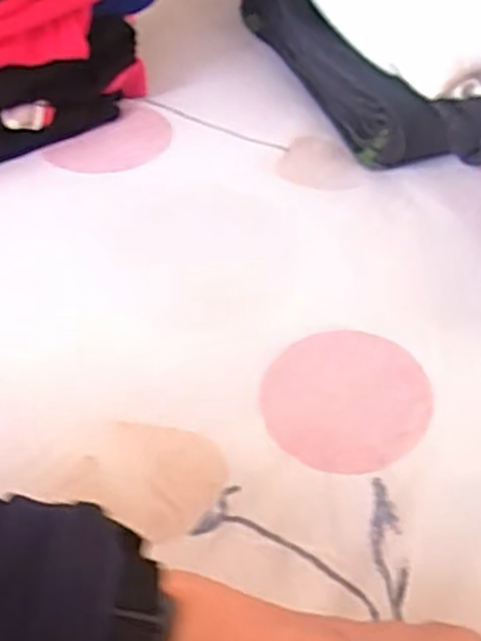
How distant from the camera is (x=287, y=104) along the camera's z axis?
644 millimetres

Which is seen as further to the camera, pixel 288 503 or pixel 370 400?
pixel 370 400

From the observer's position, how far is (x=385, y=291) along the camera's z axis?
1.668ft

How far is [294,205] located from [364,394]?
16.9cm

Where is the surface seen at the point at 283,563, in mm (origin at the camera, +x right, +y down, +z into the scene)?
(21, 120, 391)

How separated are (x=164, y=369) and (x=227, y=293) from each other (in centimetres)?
7.5

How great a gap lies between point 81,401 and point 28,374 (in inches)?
1.55

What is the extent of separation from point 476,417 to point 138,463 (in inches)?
7.62

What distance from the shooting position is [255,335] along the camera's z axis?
19.07 inches

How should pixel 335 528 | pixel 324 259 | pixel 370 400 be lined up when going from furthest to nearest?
pixel 324 259 > pixel 370 400 > pixel 335 528

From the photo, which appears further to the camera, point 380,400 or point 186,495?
point 380,400

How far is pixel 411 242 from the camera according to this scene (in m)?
0.541

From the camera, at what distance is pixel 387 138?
596mm

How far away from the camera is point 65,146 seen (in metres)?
0.590

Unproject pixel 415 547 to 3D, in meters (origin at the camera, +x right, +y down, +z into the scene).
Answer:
(0.087, 0.114, 0.402)

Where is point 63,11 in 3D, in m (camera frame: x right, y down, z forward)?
(-0.126, -0.220, 0.531)

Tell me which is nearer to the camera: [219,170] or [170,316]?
[170,316]

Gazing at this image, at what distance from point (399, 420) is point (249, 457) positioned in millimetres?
91

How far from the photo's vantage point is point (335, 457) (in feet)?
1.415

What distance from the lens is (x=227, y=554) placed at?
0.390m

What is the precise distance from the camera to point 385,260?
20.69 inches

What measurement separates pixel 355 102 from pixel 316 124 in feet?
0.137

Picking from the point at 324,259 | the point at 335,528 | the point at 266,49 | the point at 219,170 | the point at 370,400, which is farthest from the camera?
the point at 266,49
